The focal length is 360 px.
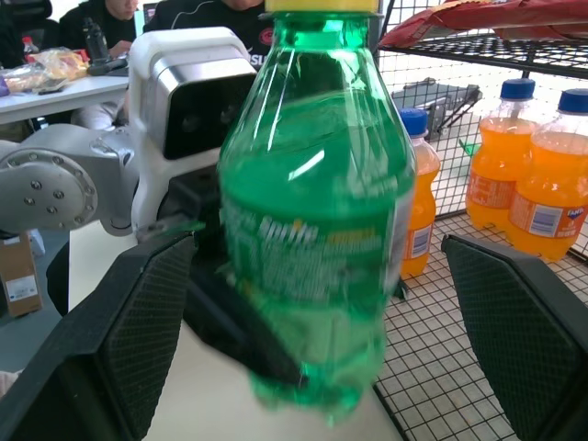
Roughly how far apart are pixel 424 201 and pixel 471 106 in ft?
1.540

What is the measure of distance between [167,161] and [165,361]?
0.307 ft

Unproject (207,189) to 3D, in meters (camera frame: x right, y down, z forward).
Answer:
(-0.034, -0.012, 0.147)

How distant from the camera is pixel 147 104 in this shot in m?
0.134

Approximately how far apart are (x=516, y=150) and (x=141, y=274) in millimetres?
380

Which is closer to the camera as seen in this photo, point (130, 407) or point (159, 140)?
point (130, 407)

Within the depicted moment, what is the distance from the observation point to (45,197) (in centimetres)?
20.8

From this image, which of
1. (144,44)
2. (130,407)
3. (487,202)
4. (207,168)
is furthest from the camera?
(487,202)

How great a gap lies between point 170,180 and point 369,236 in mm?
94

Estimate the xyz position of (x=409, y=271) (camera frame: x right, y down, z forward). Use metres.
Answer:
(0.110, 0.048, 0.337)

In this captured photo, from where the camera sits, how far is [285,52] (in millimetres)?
98

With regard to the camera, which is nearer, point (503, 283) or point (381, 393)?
point (503, 283)

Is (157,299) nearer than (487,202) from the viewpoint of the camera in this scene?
Yes

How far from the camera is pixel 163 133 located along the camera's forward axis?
0.135m

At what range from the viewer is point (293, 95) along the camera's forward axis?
0.098 meters

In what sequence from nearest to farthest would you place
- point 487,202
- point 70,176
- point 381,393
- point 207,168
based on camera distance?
point 207,168
point 70,176
point 381,393
point 487,202

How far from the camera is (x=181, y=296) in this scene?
0.087m

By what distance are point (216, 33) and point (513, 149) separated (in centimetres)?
32.0

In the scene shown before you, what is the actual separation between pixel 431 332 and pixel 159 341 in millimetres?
274

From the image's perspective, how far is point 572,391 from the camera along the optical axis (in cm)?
5.8

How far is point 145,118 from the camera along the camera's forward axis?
0.139m

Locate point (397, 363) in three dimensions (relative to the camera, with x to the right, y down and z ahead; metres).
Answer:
(0.081, 0.110, 0.275)

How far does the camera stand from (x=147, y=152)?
0.149 meters
